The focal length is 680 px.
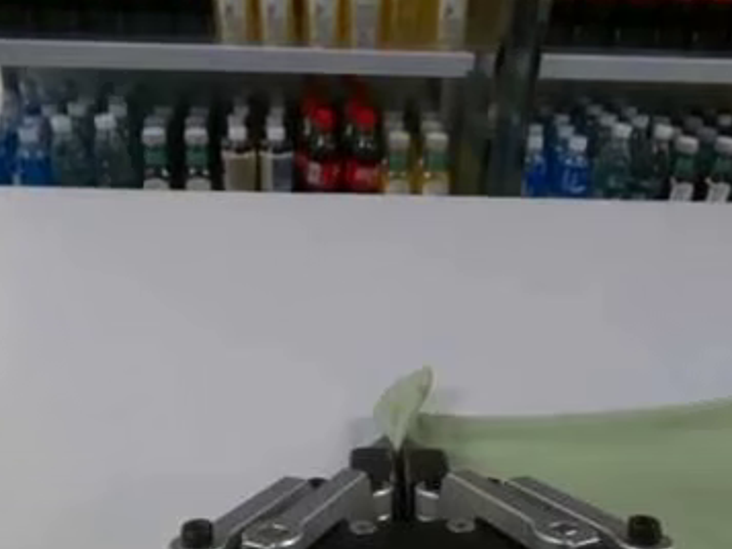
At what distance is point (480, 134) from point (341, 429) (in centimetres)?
97.1

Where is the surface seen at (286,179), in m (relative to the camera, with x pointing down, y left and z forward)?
(-0.168, 0.142, 1.208)

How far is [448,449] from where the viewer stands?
25.3cm

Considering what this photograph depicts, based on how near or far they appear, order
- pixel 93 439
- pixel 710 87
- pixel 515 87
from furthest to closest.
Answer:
pixel 710 87 > pixel 515 87 > pixel 93 439

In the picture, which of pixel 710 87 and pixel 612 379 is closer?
pixel 612 379

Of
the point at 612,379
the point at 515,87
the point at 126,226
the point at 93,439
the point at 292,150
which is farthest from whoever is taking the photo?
the point at 292,150

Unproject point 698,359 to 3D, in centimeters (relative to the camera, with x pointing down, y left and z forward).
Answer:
(3.6, -14.0, 28.4)

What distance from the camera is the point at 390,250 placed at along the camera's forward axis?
0.353 metres

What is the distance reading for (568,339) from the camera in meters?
0.292

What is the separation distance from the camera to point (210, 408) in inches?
9.41

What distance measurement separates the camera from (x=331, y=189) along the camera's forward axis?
4.025ft

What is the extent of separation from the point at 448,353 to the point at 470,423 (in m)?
0.039

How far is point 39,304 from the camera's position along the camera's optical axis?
29.1cm

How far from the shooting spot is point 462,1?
111.4 centimetres

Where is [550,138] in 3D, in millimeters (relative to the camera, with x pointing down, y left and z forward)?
(-258, -350, 1298)

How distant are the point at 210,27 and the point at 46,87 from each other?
0.441 meters

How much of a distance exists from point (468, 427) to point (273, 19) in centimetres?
99.1

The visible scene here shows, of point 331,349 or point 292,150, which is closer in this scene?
point 331,349

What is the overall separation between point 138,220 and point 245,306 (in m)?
0.104

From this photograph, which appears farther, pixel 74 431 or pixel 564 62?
pixel 564 62

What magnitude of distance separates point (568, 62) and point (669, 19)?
8.13 inches

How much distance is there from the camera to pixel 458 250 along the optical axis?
1.172ft

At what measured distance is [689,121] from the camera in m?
1.364
